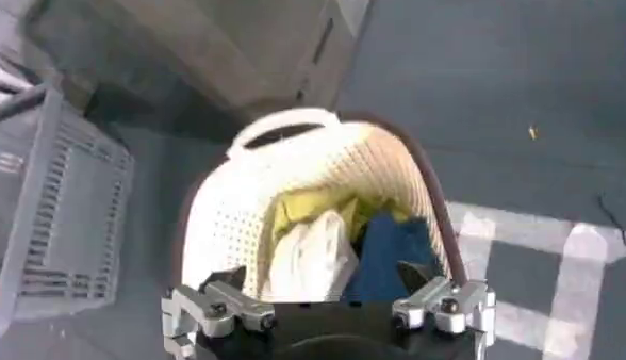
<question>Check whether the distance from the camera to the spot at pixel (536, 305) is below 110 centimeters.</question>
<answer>Yes</answer>
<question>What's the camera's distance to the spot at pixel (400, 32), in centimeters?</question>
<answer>65.2 centimeters</answer>
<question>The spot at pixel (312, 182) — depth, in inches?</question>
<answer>19.2 inches</answer>
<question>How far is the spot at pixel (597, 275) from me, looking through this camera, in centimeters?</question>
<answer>41.7 centimeters</answer>
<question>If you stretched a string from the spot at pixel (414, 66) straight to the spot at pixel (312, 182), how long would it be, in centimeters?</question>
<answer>29.7 centimeters</answer>
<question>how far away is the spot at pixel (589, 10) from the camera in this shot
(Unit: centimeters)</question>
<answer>52.5 centimeters</answer>
